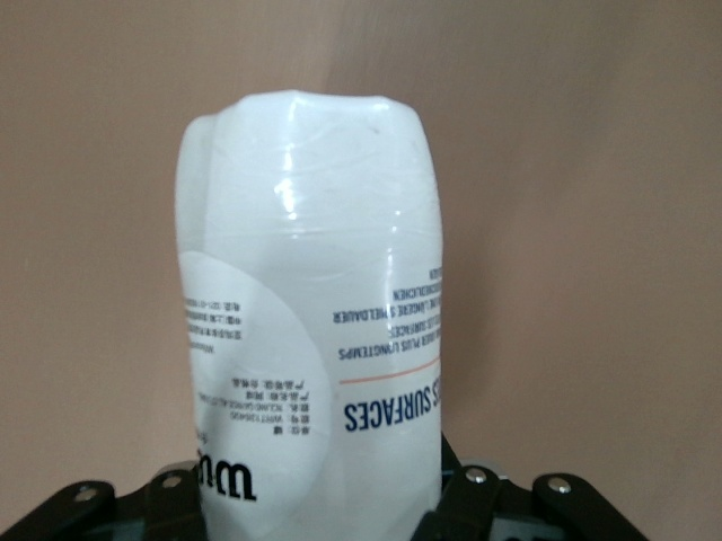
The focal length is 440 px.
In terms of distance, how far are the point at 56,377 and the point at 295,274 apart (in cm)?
25.8

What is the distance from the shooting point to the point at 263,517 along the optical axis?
0.096 meters

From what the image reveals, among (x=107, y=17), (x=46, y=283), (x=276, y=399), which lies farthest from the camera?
(x=46, y=283)

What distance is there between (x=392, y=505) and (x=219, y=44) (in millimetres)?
228

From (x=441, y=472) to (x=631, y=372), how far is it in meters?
0.209

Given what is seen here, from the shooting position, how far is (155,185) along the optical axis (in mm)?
242

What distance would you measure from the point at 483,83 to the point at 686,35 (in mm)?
106

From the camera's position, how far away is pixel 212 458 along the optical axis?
10.1cm

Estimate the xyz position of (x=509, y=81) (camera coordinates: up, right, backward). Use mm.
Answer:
(101, 77, -230)

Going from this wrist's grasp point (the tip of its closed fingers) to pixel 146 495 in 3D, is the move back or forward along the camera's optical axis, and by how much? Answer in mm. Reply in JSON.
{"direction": "back", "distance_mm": 57}

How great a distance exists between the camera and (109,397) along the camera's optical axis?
271 mm

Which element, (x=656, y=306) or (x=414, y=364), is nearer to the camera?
(x=414, y=364)

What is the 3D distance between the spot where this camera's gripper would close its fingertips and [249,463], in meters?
0.072

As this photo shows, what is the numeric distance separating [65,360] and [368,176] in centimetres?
26.2

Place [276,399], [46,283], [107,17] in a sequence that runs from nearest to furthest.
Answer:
[276,399] → [107,17] → [46,283]

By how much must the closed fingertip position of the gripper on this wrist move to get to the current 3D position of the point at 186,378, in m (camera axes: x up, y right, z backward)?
(-0.006, -0.098, -0.104)

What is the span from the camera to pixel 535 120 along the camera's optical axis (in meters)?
0.234

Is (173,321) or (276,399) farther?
(173,321)

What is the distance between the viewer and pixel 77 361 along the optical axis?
266mm

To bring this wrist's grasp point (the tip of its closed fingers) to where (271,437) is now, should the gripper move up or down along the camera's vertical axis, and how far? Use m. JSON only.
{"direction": "up", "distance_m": 0.024}

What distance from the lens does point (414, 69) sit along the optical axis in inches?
8.99

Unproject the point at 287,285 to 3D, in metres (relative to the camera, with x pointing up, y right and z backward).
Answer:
(-0.003, -0.016, -0.091)

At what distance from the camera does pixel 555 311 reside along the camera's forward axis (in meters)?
0.260

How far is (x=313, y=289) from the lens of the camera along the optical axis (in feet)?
0.300

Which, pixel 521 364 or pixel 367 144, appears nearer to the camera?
pixel 367 144

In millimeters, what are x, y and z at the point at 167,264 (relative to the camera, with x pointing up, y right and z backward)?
(5, -114, -252)

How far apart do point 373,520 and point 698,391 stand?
0.272 m
